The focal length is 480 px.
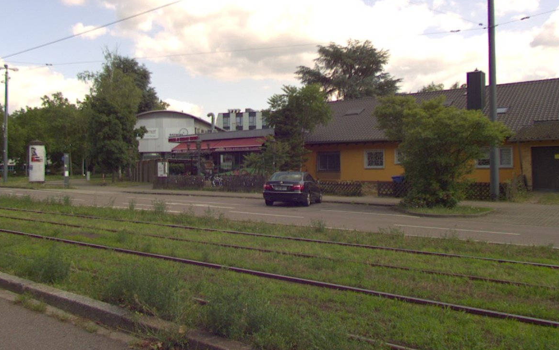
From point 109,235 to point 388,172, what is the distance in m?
25.6

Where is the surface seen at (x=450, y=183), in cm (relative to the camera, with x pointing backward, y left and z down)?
(-1866, -635, 28)

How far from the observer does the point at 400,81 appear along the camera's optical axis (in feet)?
216

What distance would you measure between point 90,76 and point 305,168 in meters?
25.6

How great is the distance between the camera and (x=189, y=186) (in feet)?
108

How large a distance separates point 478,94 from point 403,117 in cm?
1517

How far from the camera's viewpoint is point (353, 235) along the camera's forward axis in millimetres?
10229

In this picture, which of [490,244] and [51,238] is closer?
[490,244]

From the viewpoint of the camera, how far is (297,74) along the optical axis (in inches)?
2615

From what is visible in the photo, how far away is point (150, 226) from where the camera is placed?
11925 mm

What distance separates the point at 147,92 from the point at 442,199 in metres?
61.7

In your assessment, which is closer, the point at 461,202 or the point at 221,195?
the point at 461,202

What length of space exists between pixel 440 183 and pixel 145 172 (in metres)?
35.3

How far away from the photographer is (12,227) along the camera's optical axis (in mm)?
11926

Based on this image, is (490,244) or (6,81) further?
(6,81)

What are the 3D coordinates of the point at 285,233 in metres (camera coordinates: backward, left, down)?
(-10.54, -0.11, 1.23)

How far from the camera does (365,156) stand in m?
34.2

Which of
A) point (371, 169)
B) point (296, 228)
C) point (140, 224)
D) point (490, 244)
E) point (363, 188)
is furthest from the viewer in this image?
point (371, 169)

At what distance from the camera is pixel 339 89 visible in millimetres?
60407

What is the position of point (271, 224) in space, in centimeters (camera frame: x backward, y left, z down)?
(-1328, 24, 132)

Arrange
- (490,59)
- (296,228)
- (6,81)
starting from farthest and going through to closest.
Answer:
(6,81), (490,59), (296,228)

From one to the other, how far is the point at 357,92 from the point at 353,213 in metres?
41.7

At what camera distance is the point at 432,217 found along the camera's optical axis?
16.1 meters
